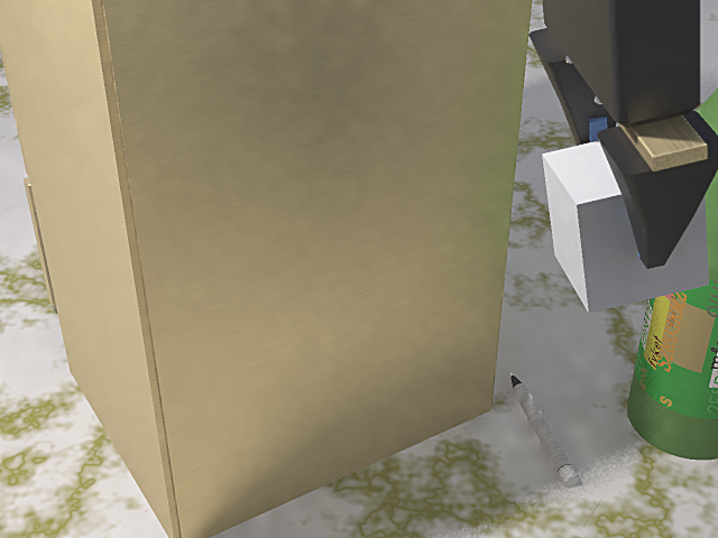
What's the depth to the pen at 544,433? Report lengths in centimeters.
77.7 cm
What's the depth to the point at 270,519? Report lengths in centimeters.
72.7 cm
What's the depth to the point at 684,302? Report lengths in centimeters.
70.4 cm
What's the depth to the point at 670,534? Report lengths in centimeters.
71.7 cm
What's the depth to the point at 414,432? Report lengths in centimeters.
77.4 cm
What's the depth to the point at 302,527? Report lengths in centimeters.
72.1 cm
